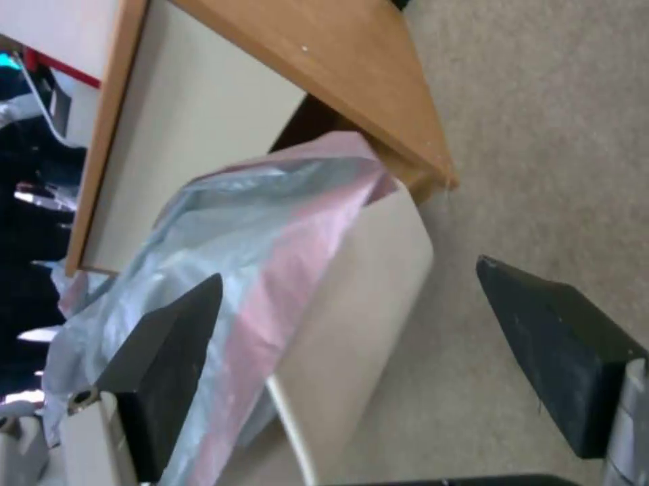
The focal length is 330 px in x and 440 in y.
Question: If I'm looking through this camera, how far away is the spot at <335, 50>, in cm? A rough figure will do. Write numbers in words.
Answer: Forty-two centimetres

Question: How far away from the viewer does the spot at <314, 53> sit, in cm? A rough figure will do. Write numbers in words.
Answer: Thirty-eight centimetres

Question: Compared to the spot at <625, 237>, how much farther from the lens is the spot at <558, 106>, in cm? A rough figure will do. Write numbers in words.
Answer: Seven centimetres

